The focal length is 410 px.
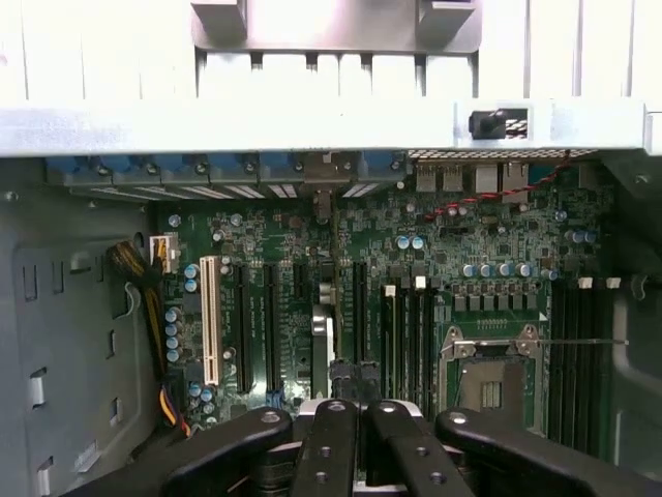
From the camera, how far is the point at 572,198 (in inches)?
11.41

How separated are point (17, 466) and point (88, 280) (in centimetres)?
8.3

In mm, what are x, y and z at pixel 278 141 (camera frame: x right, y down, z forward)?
(-16, -36, 130)

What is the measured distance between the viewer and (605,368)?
29.8 centimetres

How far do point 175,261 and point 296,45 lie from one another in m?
0.174

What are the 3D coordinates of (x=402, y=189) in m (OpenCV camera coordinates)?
(0.050, -0.044, 0.281)

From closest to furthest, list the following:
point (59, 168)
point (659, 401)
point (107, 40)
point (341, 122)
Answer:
point (341, 122) → point (59, 168) → point (659, 401) → point (107, 40)

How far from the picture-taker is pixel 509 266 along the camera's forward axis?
28.8cm

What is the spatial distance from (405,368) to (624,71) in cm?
27.7

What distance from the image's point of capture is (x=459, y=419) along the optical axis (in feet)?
0.333

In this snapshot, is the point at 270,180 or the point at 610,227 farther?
the point at 610,227

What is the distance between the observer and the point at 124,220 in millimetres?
240

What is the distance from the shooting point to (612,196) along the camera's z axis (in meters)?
0.292

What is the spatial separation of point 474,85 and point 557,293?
164 millimetres

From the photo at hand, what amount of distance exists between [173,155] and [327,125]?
0.064m

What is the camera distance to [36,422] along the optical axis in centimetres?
16.1

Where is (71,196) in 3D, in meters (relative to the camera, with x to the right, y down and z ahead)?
(-0.119, -0.027, 0.187)

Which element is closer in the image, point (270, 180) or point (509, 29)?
point (270, 180)

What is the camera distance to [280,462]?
9.3 centimetres

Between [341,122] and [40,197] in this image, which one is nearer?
[341,122]

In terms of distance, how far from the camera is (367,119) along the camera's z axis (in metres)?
0.131

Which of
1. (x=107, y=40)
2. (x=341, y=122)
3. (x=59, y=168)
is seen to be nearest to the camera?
(x=341, y=122)

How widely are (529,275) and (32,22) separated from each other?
15.42 inches
